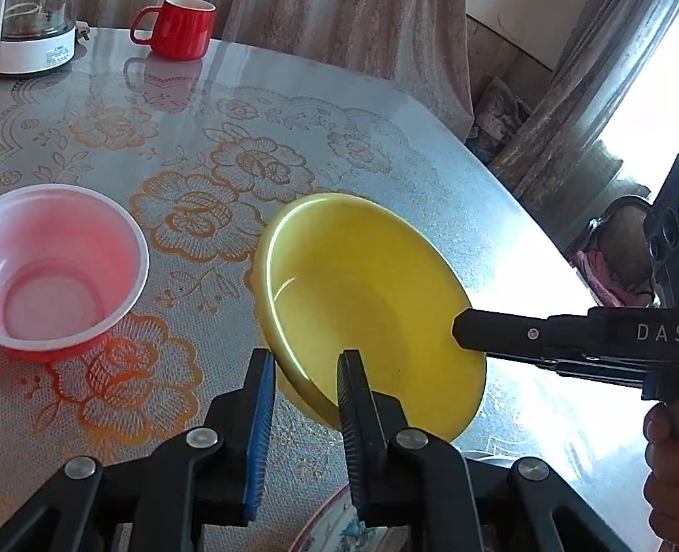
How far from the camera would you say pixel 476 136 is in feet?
8.139

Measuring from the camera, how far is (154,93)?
0.406 metres

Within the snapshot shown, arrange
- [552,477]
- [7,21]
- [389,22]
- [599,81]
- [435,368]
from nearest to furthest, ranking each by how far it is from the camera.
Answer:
[552,477] → [435,368] → [7,21] → [389,22] → [599,81]

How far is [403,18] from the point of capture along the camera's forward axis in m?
1.485

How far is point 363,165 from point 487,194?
0.242 metres

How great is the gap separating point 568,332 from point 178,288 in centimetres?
23.0

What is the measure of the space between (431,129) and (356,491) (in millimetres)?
735

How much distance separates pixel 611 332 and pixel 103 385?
241mm

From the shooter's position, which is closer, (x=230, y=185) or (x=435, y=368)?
(x=435, y=368)

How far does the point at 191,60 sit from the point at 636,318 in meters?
0.608

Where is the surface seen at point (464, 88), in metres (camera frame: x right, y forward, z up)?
(0.678, 1.880, 0.971)

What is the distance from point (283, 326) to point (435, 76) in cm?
194.4

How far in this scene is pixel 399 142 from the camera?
1.932 ft

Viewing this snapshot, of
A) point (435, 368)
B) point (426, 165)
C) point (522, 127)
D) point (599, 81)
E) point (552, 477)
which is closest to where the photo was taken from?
point (552, 477)

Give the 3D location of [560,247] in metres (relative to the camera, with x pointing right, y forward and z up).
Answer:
(1.357, 2.187, 0.153)

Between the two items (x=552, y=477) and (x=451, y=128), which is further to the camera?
(x=451, y=128)

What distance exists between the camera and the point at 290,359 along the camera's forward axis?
0.123 m

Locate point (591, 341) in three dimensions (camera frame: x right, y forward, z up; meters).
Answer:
(0.095, 0.128, -0.026)

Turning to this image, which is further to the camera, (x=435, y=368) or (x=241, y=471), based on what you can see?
(x=435, y=368)

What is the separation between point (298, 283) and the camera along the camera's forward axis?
0.184 meters

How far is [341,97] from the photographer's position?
0.627 metres

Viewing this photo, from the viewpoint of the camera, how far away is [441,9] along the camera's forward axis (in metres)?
1.575

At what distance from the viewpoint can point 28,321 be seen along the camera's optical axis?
0.185 m
